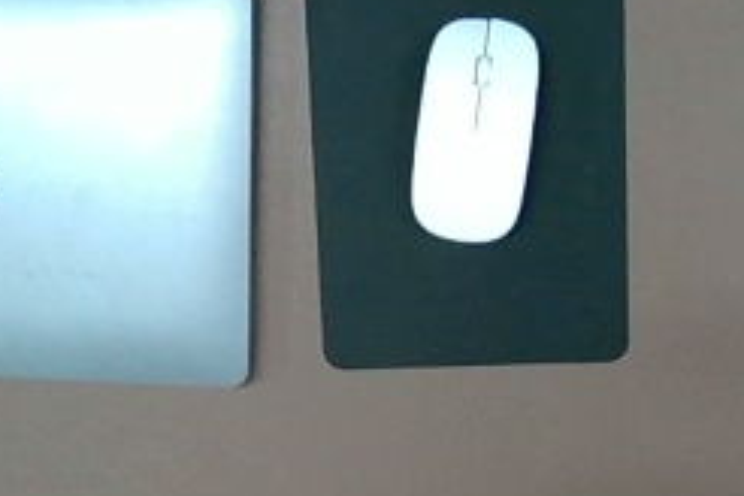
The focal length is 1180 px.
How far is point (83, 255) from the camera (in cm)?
61.9
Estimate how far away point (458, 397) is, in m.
0.64
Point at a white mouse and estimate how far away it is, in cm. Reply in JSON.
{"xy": [479, 77], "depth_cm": 59.0}
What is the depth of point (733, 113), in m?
0.61
